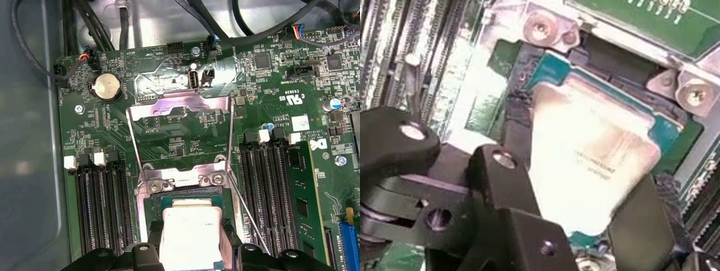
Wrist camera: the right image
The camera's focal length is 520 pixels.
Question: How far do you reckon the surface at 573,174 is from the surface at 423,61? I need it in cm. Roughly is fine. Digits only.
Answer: 5

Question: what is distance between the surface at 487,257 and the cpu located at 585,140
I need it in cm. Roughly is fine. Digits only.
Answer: 7

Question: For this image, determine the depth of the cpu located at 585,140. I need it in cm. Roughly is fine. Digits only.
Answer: 15

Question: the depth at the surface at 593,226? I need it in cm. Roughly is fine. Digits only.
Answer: 16

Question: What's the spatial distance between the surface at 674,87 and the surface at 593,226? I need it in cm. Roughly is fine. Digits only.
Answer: 5

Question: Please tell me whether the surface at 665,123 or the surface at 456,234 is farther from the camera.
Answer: surface at 665,123

